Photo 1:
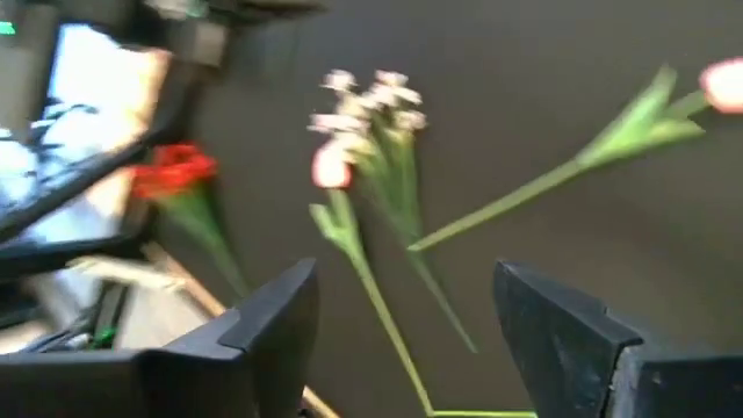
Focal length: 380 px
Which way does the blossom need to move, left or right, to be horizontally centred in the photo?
left
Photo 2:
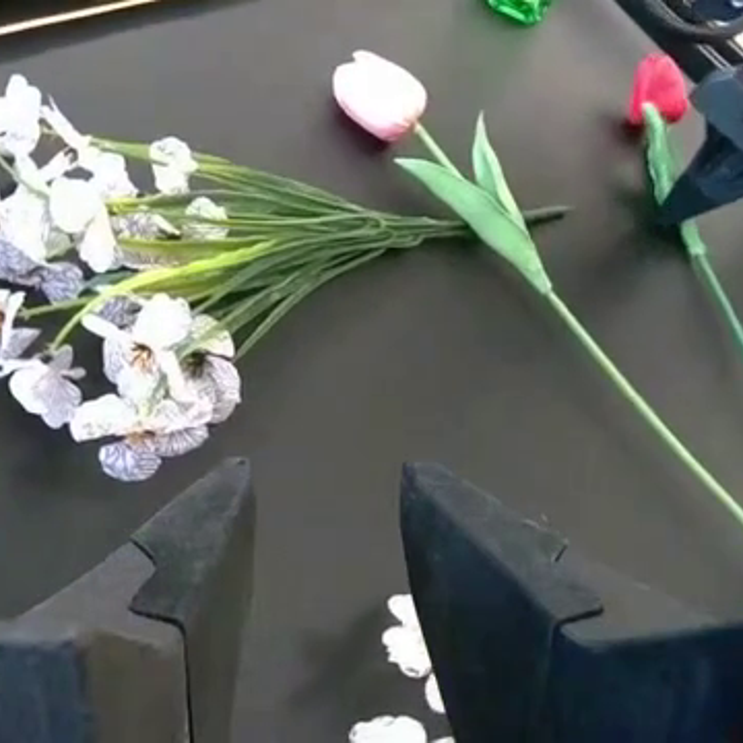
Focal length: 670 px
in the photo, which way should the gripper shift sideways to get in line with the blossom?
left
